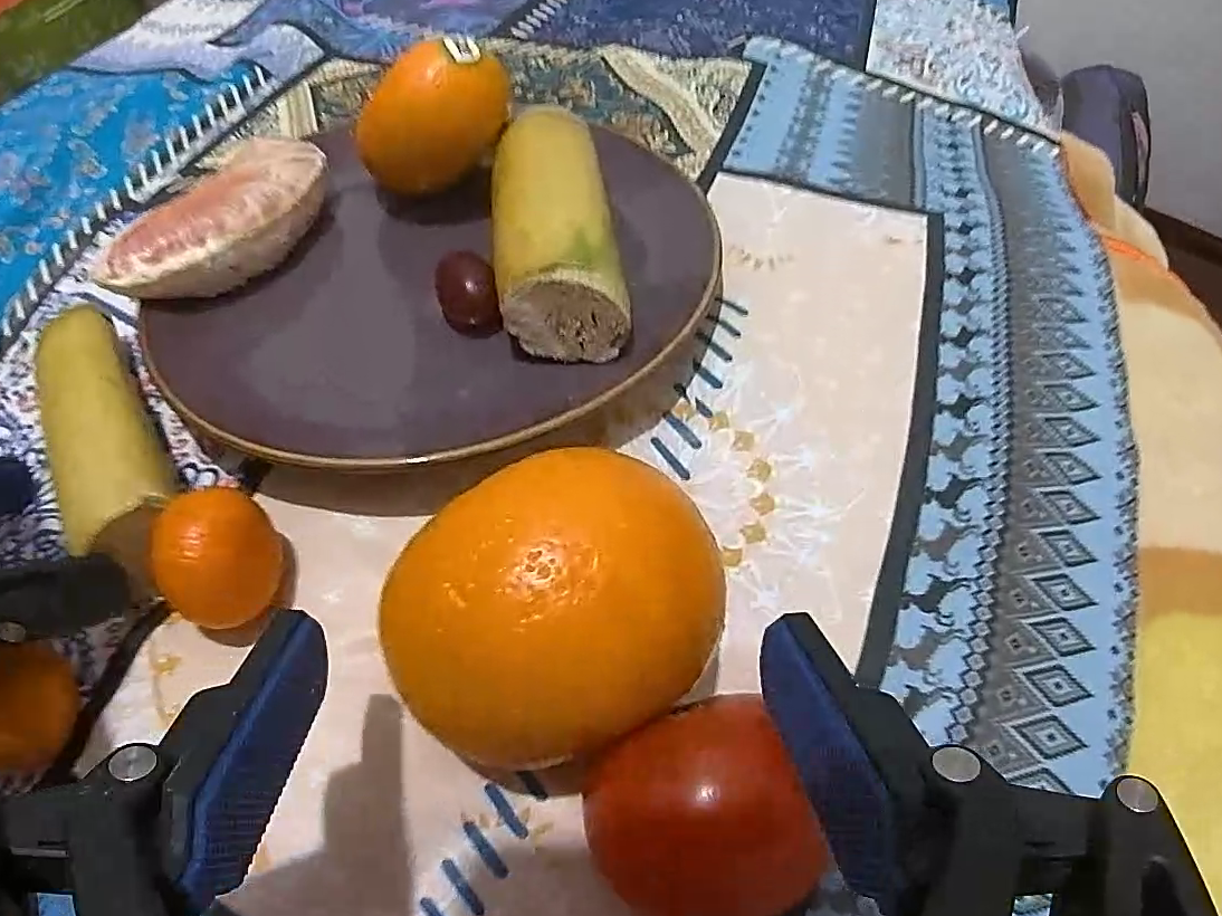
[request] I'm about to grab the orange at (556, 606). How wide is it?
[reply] I'd put it at 6.1 centimetres.
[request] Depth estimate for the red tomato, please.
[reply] Close to 10.0 centimetres.
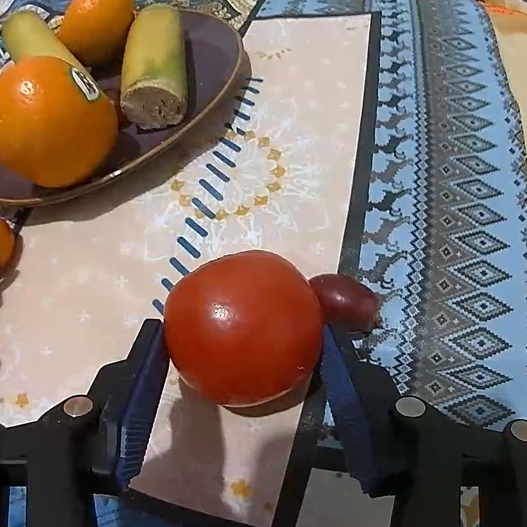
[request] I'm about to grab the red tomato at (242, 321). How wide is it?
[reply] I'd put it at 4.5 centimetres.
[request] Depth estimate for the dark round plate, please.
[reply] Close to 21.3 centimetres.
